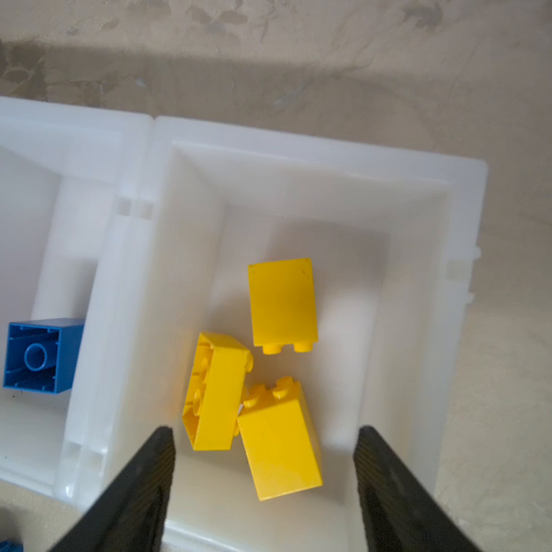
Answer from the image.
<question>To start with the rightmost of the two items in the image, which should the arm pick up, the blue lego at [44, 342] or the yellow brick at [280, 441]?</question>
<answer>the yellow brick</answer>
<question>Would the blue lego at [44, 342] have to move rightward in the image to sit directly above or below the yellow brick at [280, 441]?</question>
<answer>yes</answer>
